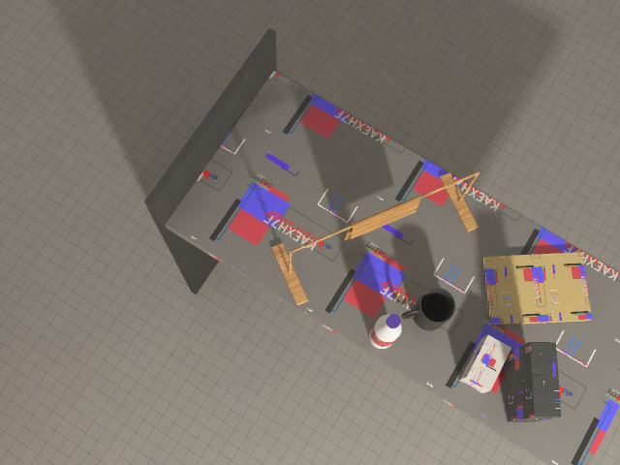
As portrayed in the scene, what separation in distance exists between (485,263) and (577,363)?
0.327 metres

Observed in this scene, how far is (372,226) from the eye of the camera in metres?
1.905

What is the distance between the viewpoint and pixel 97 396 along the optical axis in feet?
9.072

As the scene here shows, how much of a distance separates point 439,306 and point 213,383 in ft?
3.434

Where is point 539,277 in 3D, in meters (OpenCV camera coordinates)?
(0.567, 0.112, 2.047)

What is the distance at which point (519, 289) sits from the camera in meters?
2.037

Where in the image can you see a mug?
(432, 308)

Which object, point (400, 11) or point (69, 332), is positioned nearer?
point (69, 332)

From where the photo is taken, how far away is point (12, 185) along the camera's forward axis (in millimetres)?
2955

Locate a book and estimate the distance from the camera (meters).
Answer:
(536, 289), 2.038 meters

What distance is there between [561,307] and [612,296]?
0.463 ft

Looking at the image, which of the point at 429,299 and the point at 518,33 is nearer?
the point at 429,299

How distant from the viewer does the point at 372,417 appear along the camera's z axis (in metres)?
2.776

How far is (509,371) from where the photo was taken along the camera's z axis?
1.959 meters

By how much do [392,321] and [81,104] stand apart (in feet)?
5.754

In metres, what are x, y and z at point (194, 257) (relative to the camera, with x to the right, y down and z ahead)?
(-0.356, 0.076, 2.541)

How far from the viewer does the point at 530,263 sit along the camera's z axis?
2.056 m

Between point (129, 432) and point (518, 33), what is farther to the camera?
point (518, 33)

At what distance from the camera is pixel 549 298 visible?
6.670 feet
